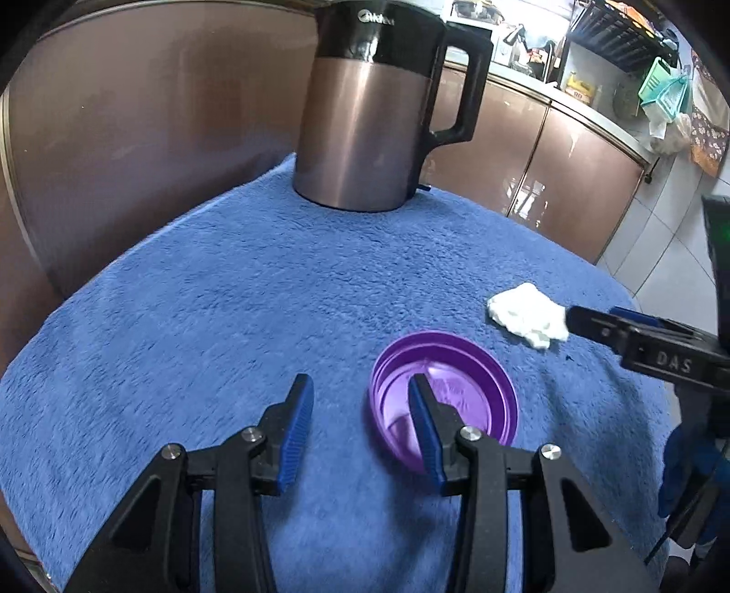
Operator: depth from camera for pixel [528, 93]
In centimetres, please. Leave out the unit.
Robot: 63.4
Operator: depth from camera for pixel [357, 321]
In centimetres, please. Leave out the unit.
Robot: 18.5
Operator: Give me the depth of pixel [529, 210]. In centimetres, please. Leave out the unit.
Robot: 91.8
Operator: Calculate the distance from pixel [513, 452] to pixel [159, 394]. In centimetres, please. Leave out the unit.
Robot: 17.0
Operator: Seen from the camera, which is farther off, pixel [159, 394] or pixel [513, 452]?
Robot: pixel [159, 394]
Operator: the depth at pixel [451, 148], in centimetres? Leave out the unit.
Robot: 92.5
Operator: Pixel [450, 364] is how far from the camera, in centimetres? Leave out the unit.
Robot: 16.5
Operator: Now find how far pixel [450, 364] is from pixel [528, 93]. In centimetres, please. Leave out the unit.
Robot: 106.3
